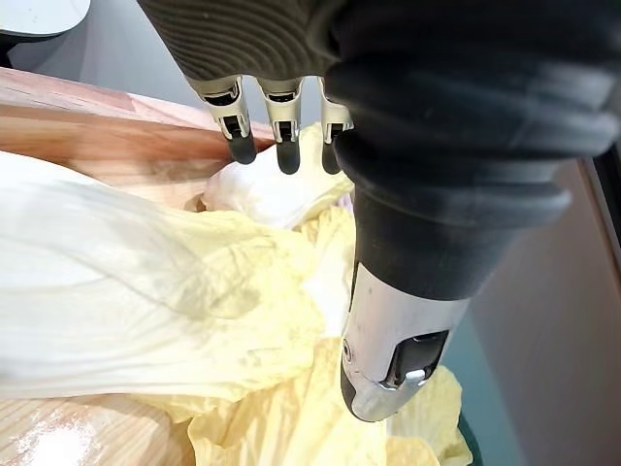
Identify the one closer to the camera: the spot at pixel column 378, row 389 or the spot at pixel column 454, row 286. the spot at pixel column 454, row 286
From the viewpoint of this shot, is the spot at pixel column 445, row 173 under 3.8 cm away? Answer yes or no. no
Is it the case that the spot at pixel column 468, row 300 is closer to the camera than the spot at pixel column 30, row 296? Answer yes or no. yes
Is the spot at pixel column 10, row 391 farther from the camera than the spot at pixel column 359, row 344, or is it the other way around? the spot at pixel column 10, row 391
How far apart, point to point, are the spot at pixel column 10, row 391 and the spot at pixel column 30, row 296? 5.3 cm
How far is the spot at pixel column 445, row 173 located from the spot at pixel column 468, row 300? 4.1 cm
